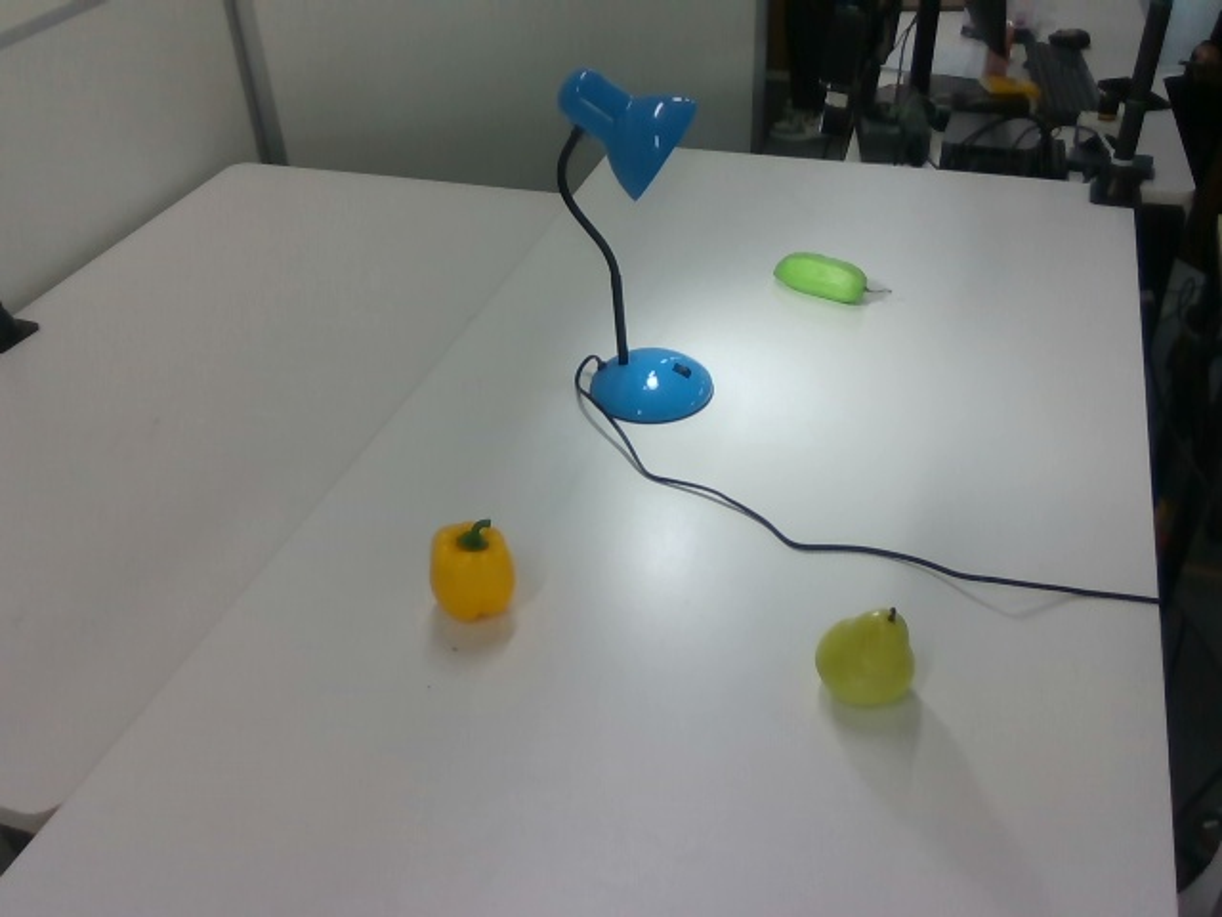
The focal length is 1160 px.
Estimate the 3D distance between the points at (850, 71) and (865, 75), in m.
0.121
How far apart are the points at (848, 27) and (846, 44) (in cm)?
1.3
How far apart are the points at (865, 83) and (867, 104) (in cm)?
1.8
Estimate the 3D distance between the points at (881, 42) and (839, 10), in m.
0.105
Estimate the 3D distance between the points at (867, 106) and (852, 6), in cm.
12.7
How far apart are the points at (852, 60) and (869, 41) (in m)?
0.041
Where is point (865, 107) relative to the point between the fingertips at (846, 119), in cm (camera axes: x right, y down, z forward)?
2.3, -1.9, 3.1
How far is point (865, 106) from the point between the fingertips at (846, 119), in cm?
4.4
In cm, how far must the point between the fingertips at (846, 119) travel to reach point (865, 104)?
4.4
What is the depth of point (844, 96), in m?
0.945
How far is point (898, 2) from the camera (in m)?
1.002
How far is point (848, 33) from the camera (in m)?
0.908
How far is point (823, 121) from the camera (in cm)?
96.2
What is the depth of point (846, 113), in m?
0.958
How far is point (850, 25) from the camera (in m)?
0.906
